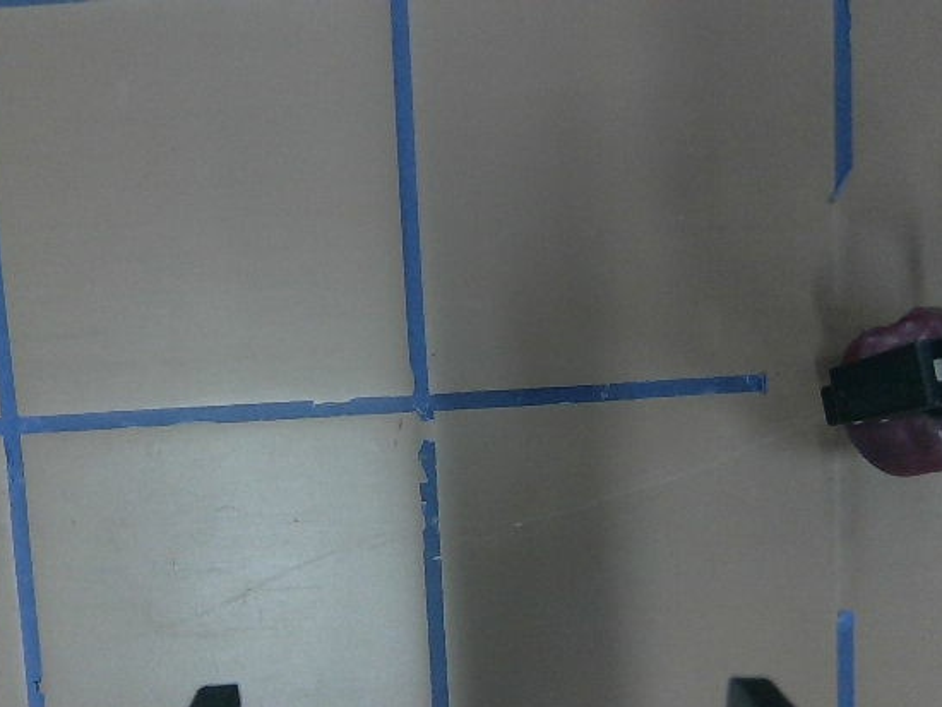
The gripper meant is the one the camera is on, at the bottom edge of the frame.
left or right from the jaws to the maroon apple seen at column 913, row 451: Right
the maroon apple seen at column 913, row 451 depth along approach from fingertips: 24.2 centimeters
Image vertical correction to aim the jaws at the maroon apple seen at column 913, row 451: Up
